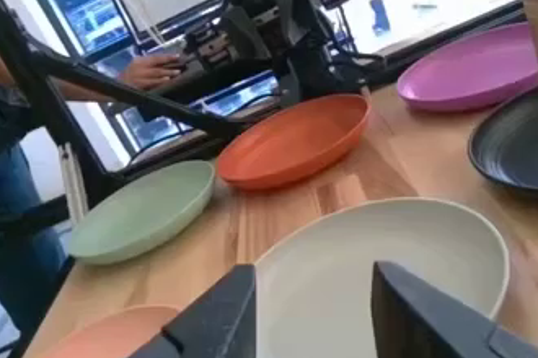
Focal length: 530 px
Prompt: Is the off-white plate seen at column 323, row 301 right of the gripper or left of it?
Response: right

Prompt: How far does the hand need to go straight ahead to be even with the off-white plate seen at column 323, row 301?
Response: 239mm

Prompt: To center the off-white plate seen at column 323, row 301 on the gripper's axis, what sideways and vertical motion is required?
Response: right 33mm, then down 154mm

